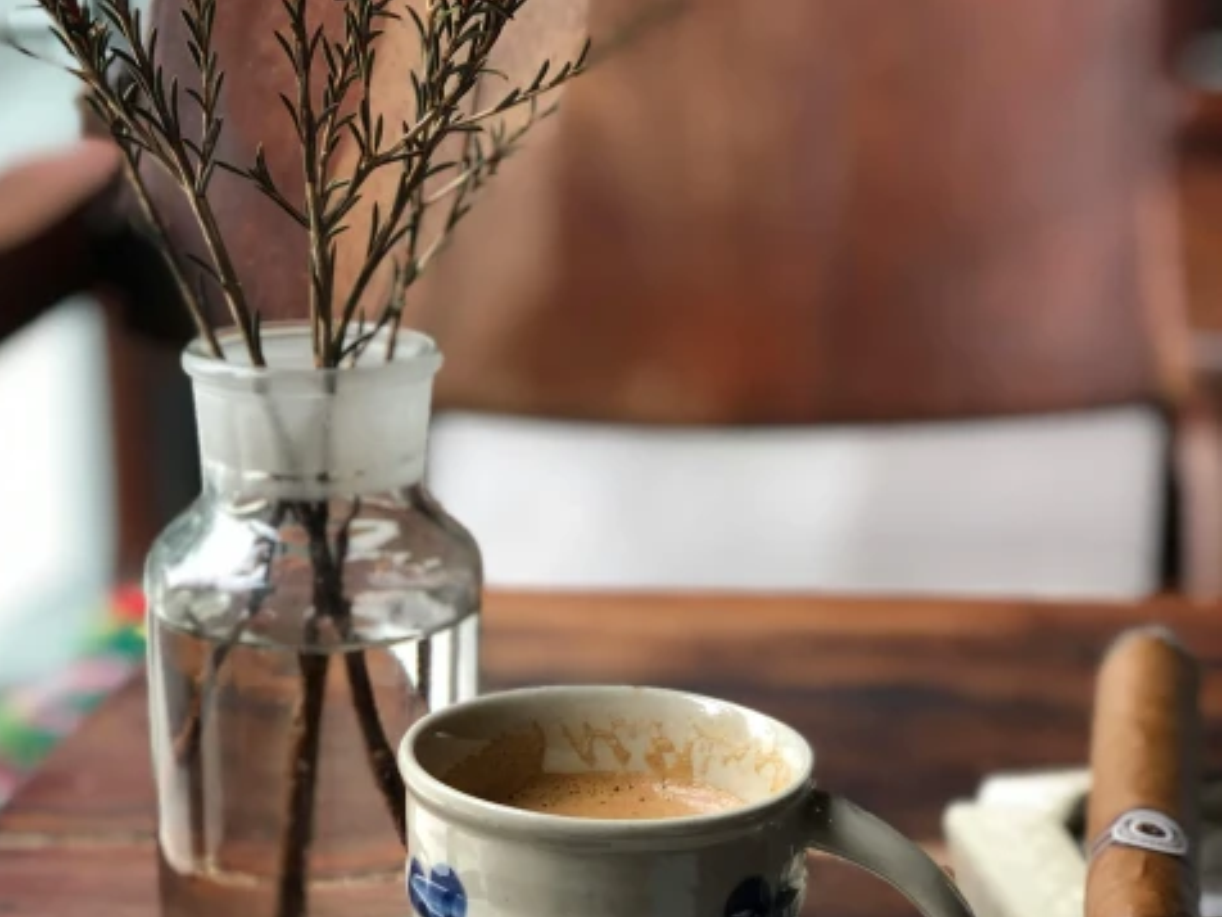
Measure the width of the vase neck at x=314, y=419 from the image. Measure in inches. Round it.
Just about 2 inches.
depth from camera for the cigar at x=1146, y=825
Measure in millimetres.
Roughly 709 millimetres from the viewpoint.
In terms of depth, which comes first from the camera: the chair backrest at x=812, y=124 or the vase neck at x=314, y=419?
That would be the vase neck.
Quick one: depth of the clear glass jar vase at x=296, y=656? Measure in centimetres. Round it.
73 centimetres, roughly.
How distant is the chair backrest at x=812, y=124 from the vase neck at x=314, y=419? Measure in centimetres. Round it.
roughly 88 centimetres
